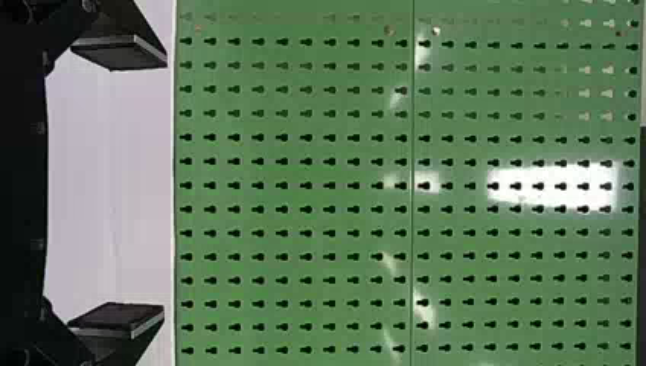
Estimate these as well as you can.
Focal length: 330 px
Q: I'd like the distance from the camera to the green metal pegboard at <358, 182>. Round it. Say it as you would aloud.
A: Sixty-four centimetres.
